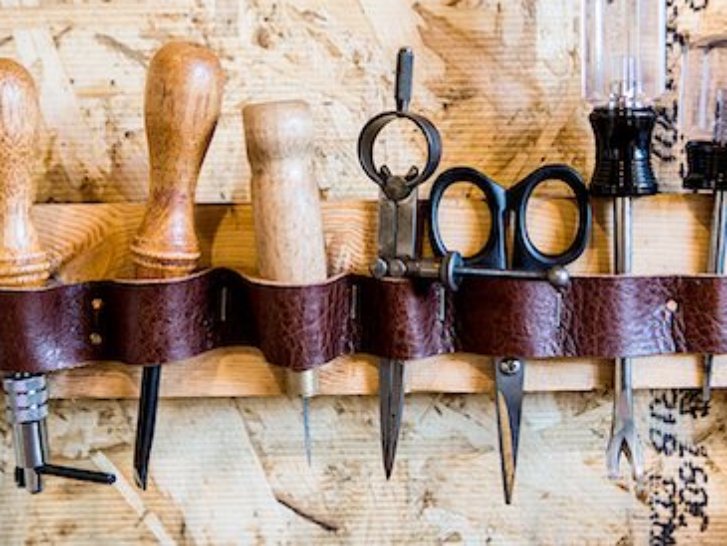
Q1. Work out how far the chrome metal shaft at (716,262) is from the camera's viewpoint.
A1. about 613 mm

Q2. Work out how far the light beige wooden handle tool at (172,190) is from the camera's viewpoint.
A2. about 587 mm

Q3. Work out how far point (283,154) is from the camera's viewpoint.
A3. about 574 mm

Q4. Work out how far point (118,295) is from the camera's viewpoint.
A4. about 601 mm

Q5. Work out how far point (359,461) is from the camera's viewpoint.
A5. about 666 mm

Q6. Work out how far point (34,433) is from the camera's viewpoint.
A6. about 601 mm

